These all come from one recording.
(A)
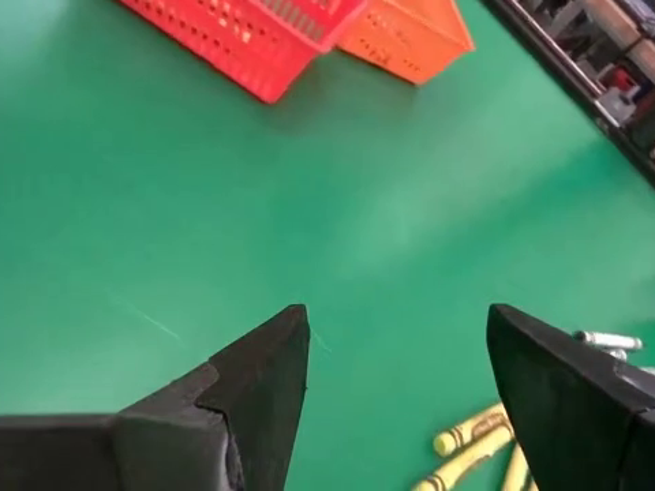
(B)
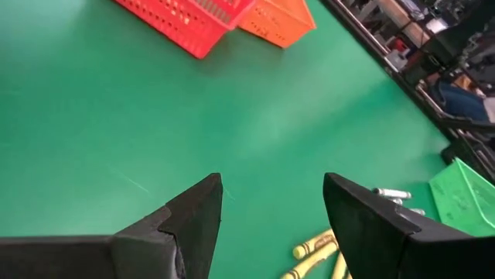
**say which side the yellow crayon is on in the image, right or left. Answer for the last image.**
right

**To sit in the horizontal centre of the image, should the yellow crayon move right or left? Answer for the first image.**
left

